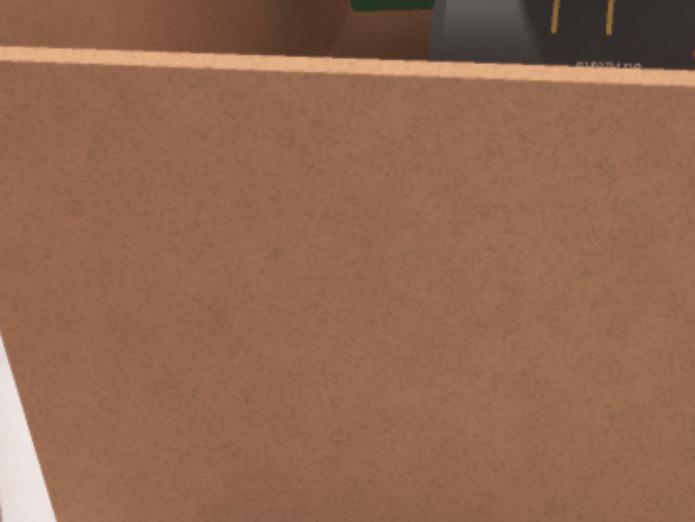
<question>What's the distance to the point at (x=522, y=92) from the camera position, in centimeters? Just the number.</question>
<answer>31.5</answer>
<question>What's the depth of the point at (x=445, y=469) in this frame, in centimeters? Just the number.</question>
<answer>39.0</answer>
<question>Measure the point at (x=276, y=491) to the point at (x=445, y=469), straight line. Measure in centimeters. Just the number.</question>
<answer>5.0</answer>
<question>Camera-to-point at (x=276, y=491) range, in centimeters? Just the number.</question>
<answer>41.0</answer>
<question>Distance of the point at (x=650, y=415) from camera < 90 cm? (Y/N)</question>
<answer>Y</answer>
<question>What is the depth value of the point at (x=573, y=517), in centimeters? Just the number.</question>
<answer>39.0</answer>
